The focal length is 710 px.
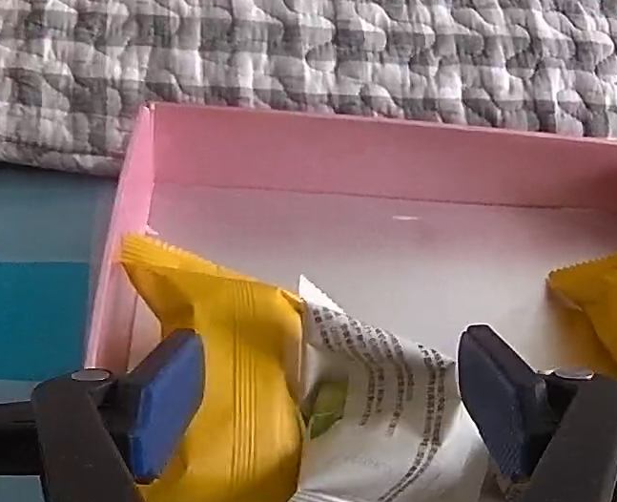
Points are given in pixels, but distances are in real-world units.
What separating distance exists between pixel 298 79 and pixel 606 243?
0.551 ft

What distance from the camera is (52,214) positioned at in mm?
299

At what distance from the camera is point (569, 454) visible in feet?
0.265

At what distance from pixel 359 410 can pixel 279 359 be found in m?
0.029

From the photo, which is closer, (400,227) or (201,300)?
(201,300)

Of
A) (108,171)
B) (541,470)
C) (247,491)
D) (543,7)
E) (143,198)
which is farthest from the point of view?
(543,7)

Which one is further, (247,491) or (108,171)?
(108,171)

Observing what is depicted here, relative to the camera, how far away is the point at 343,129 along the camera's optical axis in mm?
296

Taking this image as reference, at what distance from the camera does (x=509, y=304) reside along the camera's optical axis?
295mm

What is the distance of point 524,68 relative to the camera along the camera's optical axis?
337 millimetres

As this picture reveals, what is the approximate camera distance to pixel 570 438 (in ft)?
0.277

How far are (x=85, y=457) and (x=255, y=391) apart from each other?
0.128 metres

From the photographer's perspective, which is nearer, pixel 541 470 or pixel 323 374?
pixel 541 470

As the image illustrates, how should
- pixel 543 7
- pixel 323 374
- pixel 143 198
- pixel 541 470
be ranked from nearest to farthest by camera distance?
pixel 541 470 < pixel 323 374 < pixel 143 198 < pixel 543 7

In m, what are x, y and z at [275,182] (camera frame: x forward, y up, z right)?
(0.316, 0.030, -0.015)

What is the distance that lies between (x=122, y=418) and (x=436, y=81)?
0.270 meters

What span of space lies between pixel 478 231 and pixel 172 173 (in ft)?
0.461

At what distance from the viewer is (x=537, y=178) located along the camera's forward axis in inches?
12.65

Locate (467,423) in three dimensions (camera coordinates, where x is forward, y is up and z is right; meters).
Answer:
(0.200, -0.051, 0.046)

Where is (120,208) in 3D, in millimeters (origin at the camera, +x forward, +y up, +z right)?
(245, 14, -66)

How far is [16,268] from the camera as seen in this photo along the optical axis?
278 mm

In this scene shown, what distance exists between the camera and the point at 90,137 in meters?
0.307

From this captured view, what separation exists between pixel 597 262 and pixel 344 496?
0.163 meters
